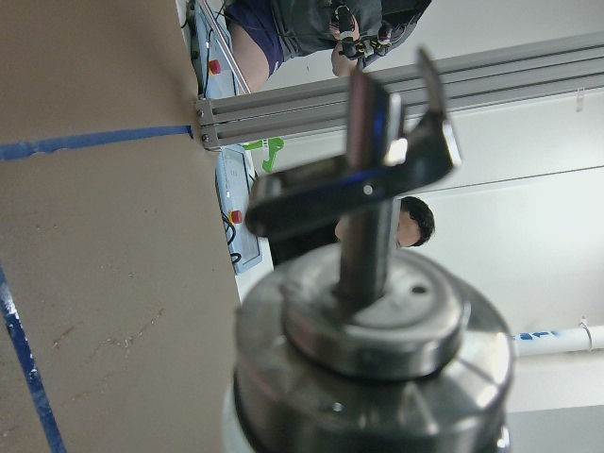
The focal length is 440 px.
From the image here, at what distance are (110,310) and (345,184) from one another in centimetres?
28.4

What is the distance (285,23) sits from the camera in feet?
4.769

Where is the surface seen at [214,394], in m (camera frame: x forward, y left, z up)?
(0.531, 0.108, -0.207)

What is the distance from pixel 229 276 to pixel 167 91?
0.904ft

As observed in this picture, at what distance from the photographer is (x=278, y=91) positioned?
56.4cm

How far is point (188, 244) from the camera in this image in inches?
20.26

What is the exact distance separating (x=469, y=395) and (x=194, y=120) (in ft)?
1.730

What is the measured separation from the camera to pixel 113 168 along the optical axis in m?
0.379

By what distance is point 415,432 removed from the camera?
0.117 meters

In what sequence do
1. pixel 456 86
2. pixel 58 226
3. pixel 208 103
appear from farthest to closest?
pixel 208 103 → pixel 456 86 → pixel 58 226

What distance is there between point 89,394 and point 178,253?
0.198m

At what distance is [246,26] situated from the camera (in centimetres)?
141.3

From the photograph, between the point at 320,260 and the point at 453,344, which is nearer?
the point at 453,344

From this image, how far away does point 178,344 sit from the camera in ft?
1.495

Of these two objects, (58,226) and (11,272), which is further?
(58,226)

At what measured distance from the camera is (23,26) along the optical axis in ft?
0.961

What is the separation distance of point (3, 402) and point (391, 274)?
0.744ft

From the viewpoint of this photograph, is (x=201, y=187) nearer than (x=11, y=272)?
No

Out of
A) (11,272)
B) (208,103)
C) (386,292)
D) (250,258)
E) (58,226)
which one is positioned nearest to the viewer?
(386,292)

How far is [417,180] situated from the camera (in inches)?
5.29

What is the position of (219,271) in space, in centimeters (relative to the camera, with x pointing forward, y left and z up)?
(60.5, 11.6, -6.4)

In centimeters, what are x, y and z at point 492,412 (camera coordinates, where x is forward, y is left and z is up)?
(12.3, -5.3, -5.3)

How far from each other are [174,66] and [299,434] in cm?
51.8
